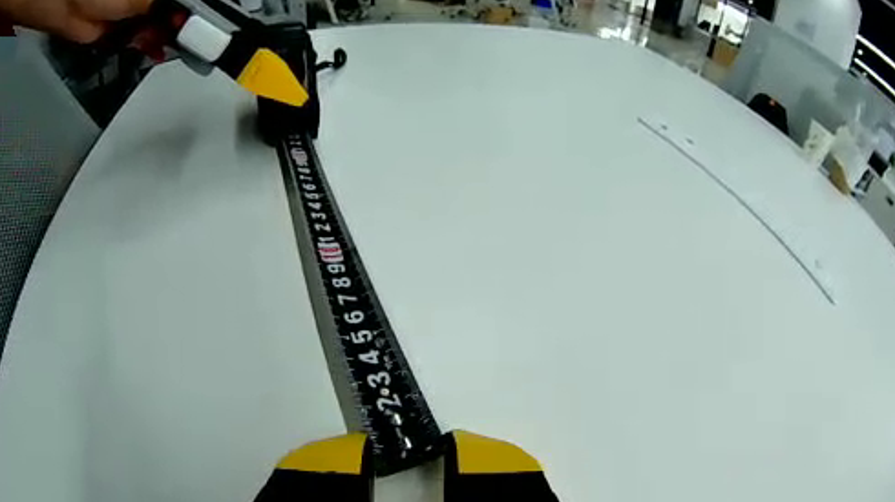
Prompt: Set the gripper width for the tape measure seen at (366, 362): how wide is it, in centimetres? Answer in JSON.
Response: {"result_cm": 2.6}

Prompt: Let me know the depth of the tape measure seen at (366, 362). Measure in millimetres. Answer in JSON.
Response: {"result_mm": 132}

